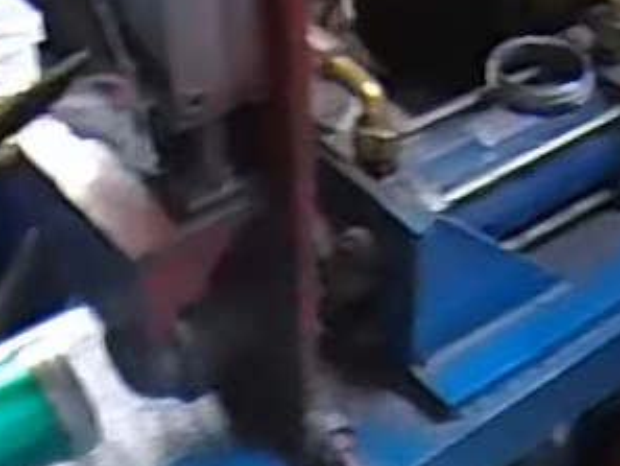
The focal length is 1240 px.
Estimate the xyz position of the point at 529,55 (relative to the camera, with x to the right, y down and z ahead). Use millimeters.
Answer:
(126, -102, 705)

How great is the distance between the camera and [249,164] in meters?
0.51

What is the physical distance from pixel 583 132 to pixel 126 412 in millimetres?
285

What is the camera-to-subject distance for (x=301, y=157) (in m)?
0.51

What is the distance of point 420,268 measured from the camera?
0.60m

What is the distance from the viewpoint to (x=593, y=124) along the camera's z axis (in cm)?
68.1

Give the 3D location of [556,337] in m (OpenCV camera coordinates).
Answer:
(0.133, 0.057, 0.661)

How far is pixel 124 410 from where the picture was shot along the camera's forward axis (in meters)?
0.63

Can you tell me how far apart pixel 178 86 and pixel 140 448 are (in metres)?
0.22

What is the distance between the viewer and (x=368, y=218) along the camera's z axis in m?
0.60

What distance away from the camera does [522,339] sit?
0.66 meters

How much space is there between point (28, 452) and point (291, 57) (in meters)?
0.21

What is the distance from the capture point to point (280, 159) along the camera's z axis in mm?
508

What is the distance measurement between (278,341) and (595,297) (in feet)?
0.65

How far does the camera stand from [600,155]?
2.271 ft

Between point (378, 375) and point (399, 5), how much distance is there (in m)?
0.37

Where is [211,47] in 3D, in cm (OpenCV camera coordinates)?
(-3.5, -6.8, 46.2)
